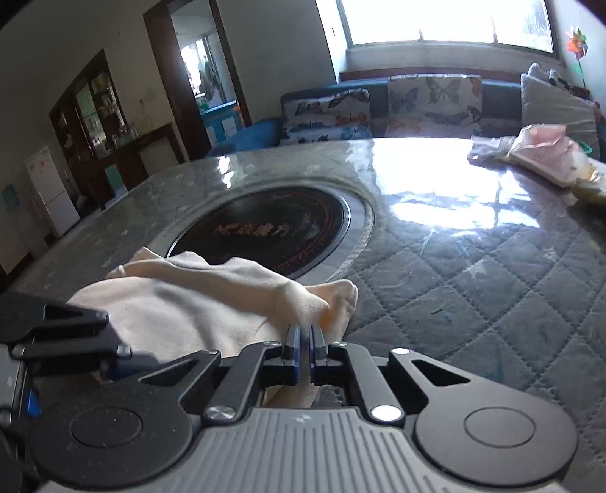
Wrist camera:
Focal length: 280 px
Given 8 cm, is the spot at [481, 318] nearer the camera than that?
no
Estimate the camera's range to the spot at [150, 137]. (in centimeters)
roughly 240.3 cm
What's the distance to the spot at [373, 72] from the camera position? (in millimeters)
roughly 1756 mm
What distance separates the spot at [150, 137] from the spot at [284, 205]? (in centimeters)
roughly 283.7 cm
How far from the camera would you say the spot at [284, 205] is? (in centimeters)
roughly 37.0 cm
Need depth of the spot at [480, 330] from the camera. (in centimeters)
roughly 15.8 cm
